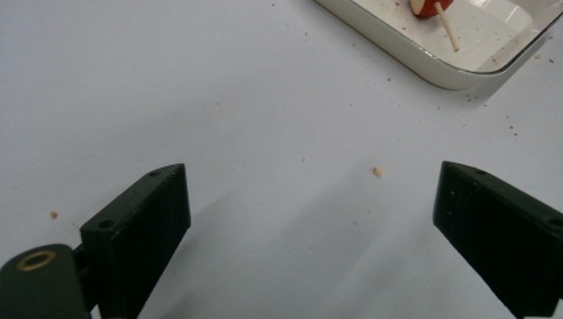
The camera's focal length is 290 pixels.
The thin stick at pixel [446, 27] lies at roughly 0.19 metres from the camera.
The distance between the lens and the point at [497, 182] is 0.08 metres.
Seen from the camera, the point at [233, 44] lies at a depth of 0.17 metres.
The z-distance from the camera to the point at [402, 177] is 0.13 metres.
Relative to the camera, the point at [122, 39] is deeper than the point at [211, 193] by 0.04 metres.
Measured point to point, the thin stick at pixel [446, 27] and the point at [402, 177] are 0.12 metres apart.
